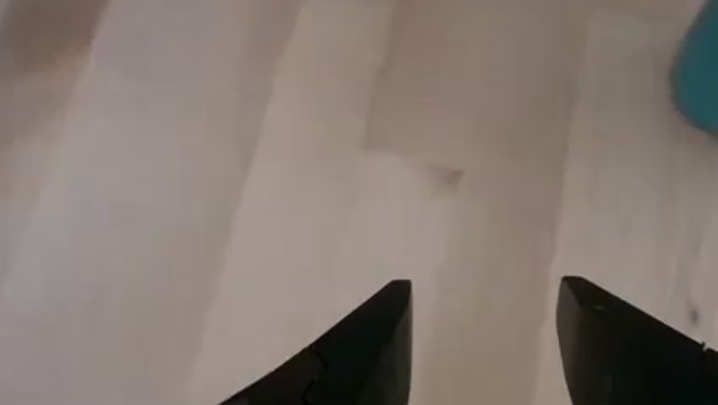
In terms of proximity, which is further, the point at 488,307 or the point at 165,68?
the point at 165,68

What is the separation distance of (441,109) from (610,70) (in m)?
0.085

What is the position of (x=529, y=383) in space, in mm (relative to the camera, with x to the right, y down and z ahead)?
(72, 76, 222)

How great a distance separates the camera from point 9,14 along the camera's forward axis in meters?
0.293

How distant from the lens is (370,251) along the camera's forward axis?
24.4 centimetres

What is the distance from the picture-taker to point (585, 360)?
0.083 m

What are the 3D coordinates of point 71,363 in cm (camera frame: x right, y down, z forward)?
(-12.0, 6.8, 24.5)

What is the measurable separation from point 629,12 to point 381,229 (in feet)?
0.542

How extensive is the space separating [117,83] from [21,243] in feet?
0.276

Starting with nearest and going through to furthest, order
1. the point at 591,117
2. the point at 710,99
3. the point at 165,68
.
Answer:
1. the point at 710,99
2. the point at 591,117
3. the point at 165,68

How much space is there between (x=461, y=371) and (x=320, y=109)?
0.444 ft

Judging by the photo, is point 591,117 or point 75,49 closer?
point 591,117

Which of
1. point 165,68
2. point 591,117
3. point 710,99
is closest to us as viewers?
point 710,99

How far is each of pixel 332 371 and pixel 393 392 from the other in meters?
0.021

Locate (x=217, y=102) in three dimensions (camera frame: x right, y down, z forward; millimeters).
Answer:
(-66, -47, 270)

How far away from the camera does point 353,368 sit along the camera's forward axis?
70 millimetres

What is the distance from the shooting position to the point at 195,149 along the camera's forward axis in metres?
0.265

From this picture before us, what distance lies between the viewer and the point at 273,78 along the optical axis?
0.887 ft

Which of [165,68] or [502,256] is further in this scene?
[165,68]

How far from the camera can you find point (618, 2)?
26.4 centimetres

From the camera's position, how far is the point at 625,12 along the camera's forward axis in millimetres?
262

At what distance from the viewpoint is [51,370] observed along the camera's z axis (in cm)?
24.5

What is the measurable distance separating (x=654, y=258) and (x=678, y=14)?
126 mm
